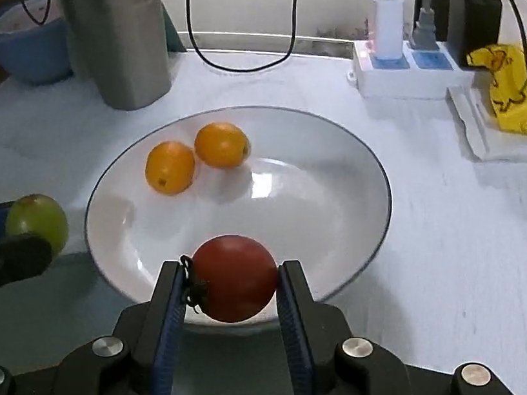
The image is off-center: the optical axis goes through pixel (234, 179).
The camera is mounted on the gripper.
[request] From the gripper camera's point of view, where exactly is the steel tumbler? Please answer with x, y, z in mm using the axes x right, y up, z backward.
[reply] (-98, 125, -307)
